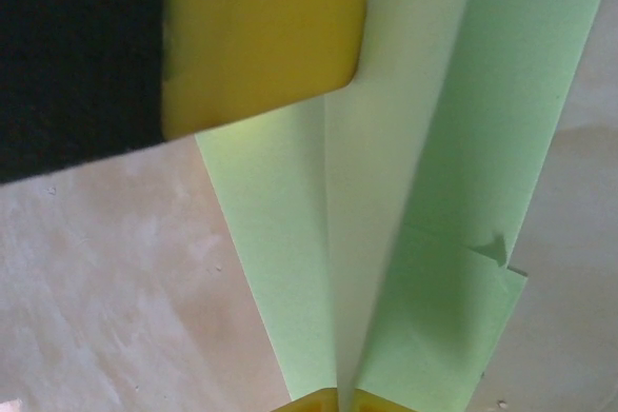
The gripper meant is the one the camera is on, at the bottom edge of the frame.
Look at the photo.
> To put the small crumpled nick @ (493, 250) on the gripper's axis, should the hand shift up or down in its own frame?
Up.
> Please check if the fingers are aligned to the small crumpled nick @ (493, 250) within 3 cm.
No.
